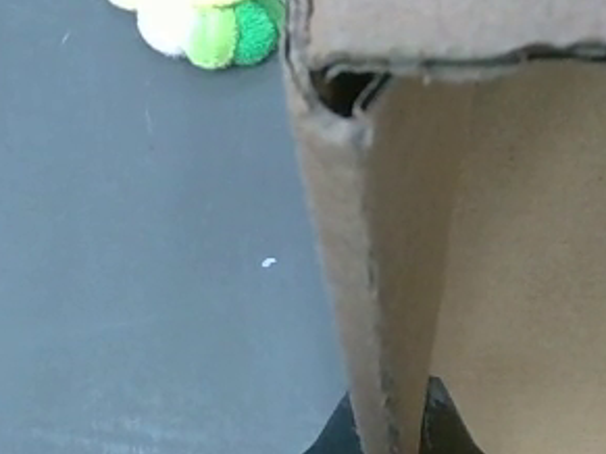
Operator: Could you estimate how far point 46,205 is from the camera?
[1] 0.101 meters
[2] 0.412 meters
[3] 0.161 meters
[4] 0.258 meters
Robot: [4] 0.258 meters
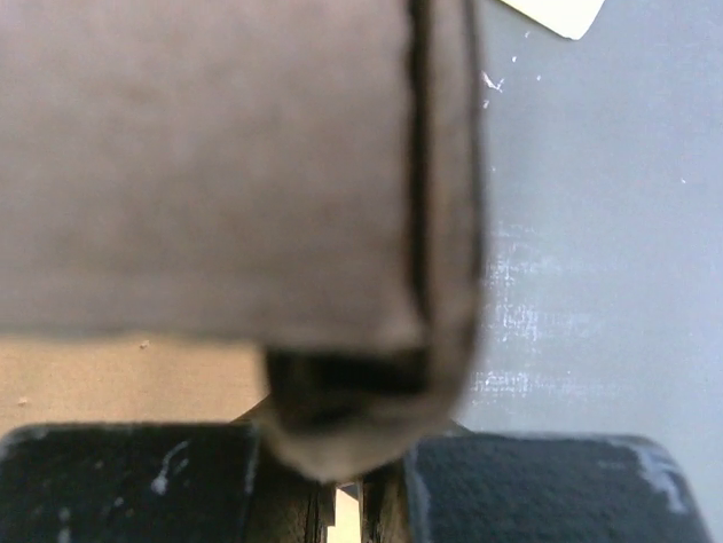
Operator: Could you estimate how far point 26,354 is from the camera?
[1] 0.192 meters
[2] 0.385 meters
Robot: [1] 0.192 meters
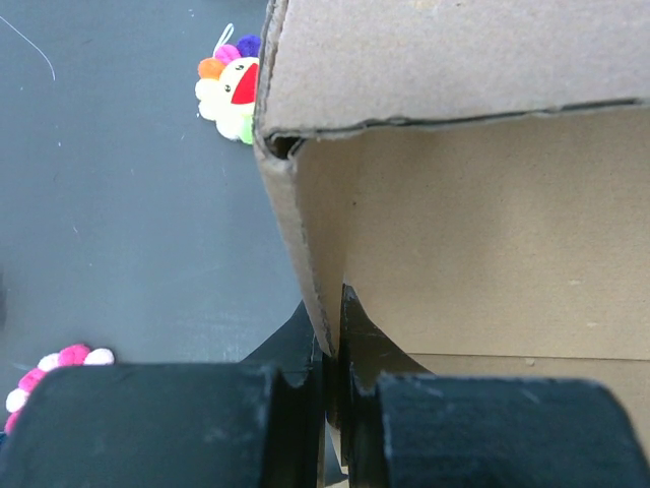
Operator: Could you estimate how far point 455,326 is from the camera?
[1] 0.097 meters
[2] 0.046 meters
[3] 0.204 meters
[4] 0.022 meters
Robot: [3] 0.204 meters
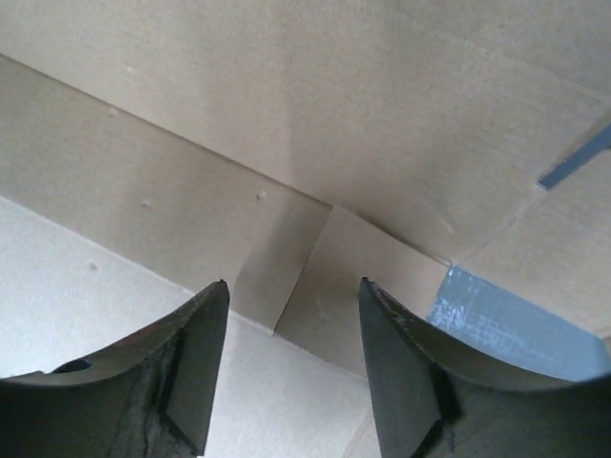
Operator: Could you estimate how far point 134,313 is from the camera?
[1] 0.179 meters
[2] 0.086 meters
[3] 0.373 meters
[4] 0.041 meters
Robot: [1] 0.179 meters
